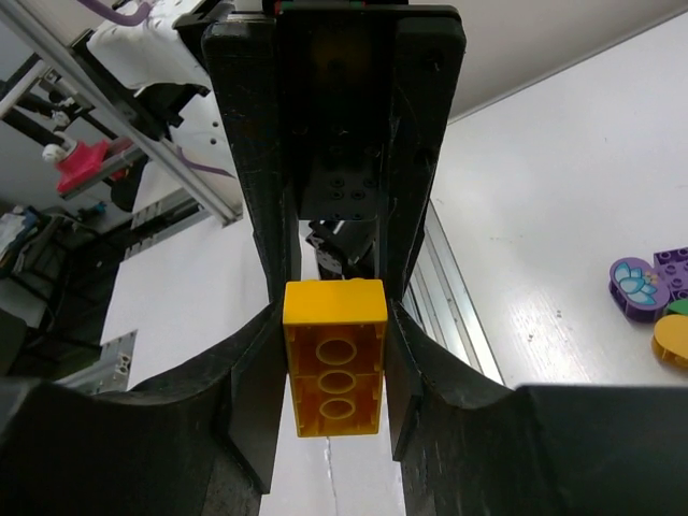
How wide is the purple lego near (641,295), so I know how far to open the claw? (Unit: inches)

1.8 in

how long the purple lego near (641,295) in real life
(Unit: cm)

6.6 cm

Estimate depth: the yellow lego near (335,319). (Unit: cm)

12.7 cm

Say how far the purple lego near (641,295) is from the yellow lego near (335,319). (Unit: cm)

40.6 cm

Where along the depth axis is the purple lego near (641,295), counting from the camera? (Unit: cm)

41.2 cm

